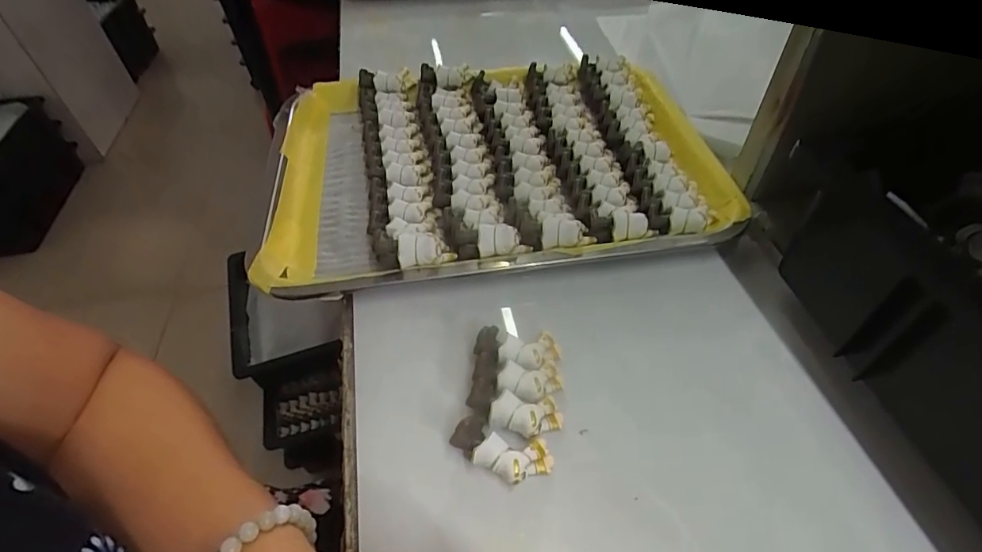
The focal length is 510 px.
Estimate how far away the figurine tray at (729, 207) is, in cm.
41.7
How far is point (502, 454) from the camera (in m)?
0.25
